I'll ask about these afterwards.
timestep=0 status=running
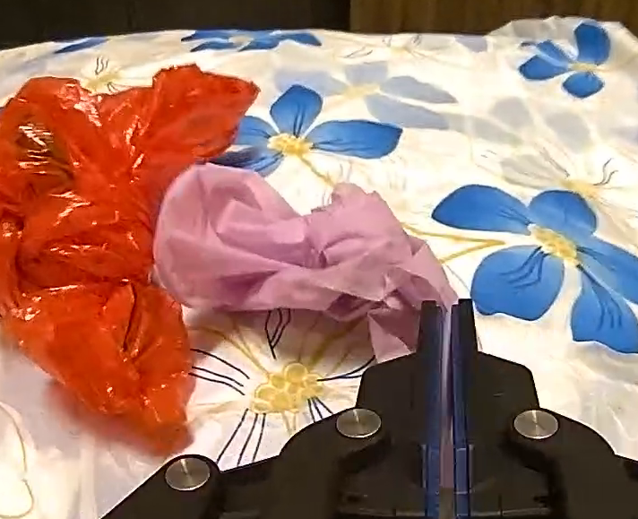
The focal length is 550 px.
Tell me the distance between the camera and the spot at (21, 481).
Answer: about 12.6 centimeters
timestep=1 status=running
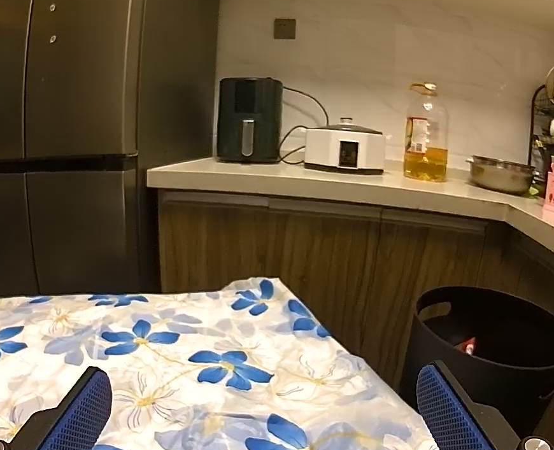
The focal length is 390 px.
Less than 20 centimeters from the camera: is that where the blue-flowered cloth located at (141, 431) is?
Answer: no
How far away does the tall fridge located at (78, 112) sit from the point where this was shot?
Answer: about 89.7 centimeters
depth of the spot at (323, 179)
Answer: about 96.9 centimeters
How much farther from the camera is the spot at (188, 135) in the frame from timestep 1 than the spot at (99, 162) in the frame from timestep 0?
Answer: 116.0 centimeters
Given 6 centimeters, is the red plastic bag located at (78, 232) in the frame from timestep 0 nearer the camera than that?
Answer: no
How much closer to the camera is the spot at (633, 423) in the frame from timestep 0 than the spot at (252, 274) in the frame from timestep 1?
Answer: 93.8 centimeters
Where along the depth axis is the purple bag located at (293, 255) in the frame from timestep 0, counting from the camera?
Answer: about 14.1 centimeters
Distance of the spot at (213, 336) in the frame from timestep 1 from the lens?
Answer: about 50.5 centimeters
